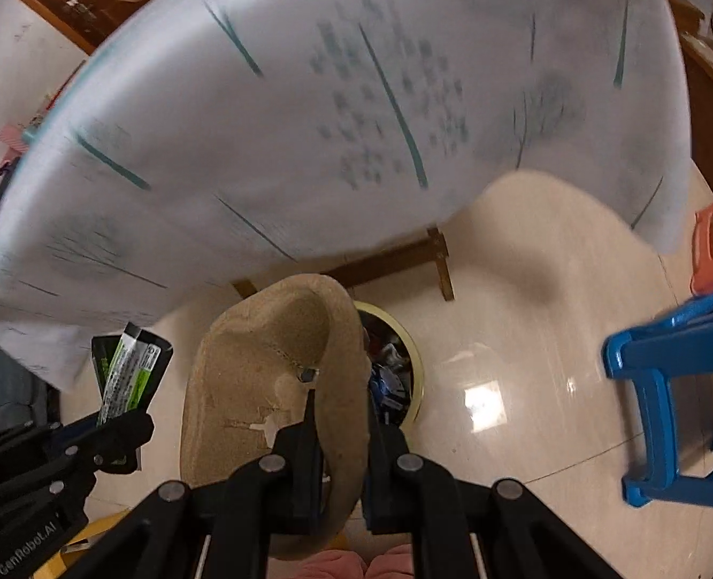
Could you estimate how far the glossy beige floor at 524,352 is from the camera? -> 61.1 centimetres
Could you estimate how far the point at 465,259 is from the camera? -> 70.7 centimetres
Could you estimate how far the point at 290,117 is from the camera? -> 13.9 centimetres
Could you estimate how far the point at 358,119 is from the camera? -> 14.8 centimetres
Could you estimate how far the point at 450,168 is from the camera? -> 20.1 centimetres
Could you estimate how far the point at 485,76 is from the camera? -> 13.6 centimetres
